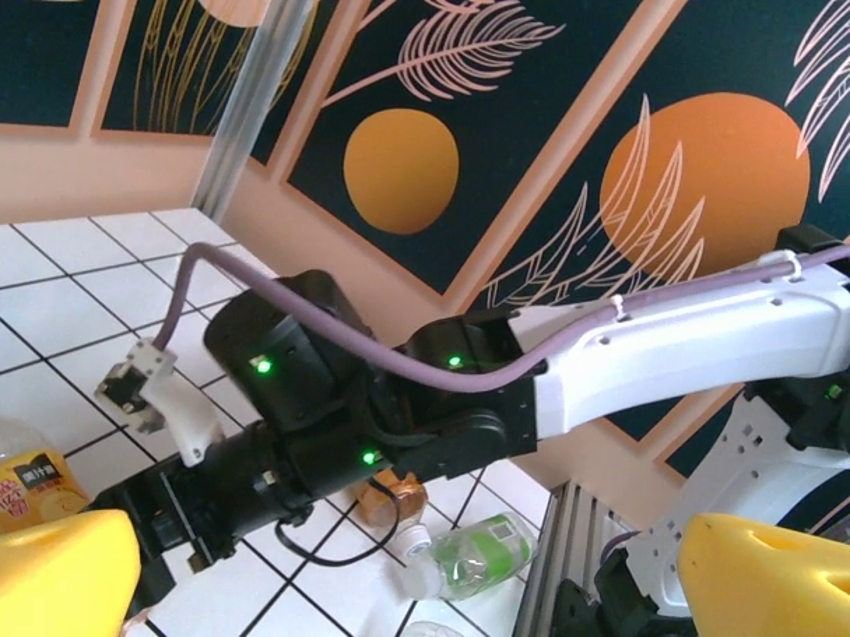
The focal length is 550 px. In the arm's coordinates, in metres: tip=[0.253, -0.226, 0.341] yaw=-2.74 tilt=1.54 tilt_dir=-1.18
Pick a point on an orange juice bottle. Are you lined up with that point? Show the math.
Orange juice bottle: at (20, 481)
Where the gripper would land if it went straight down: below the image
Gap right in the image ~ -0.129 m
Gap up in the image ~ 0.194 m
Image right, in the arm's axes = (cos(yaw), sin(yaw)) = (cos(-2.74), sin(-2.74)) = (-0.920, -0.391)
Image up, in the arm's axes = (-sin(yaw), cos(yaw)) = (0.391, -0.920)
Move = gap right * image right + gap up * image up = -0.129 * (-0.920, -0.391) + 0.194 * (0.391, -0.920) = (0.195, -0.128) m
New position = tip + move = (0.253, -0.226) + (0.195, -0.128) = (0.448, -0.354) m
Distance to move = sqrt(0.195**2 + (-0.128)**2) = 0.233 m
Lined up (within 0.02 m)? 0.233 >= 0.02, so no
